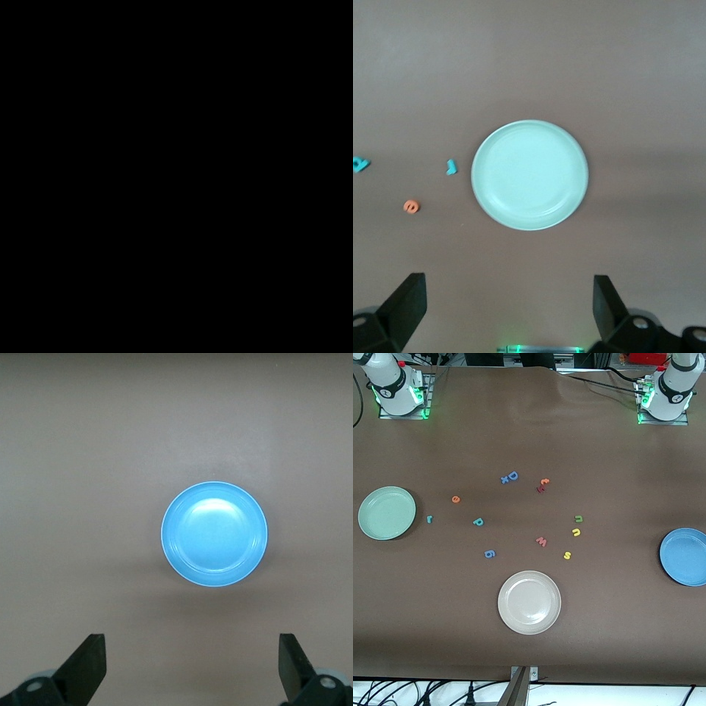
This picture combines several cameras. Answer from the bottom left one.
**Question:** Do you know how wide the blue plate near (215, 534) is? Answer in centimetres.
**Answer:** 20.0 centimetres

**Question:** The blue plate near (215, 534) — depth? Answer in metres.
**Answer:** 0.566 metres

